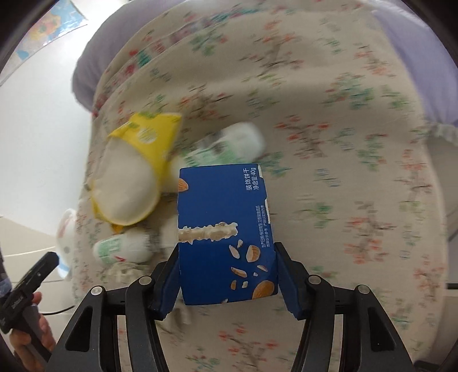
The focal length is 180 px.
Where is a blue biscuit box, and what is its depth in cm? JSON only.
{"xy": [225, 232], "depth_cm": 10.5}
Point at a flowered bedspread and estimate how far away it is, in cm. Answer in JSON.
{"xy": [343, 143], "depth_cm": 15.0}
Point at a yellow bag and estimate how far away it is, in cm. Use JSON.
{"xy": [137, 169], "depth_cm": 12.6}
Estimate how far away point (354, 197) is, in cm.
13.3
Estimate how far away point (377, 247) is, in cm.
11.2
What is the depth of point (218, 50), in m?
0.118
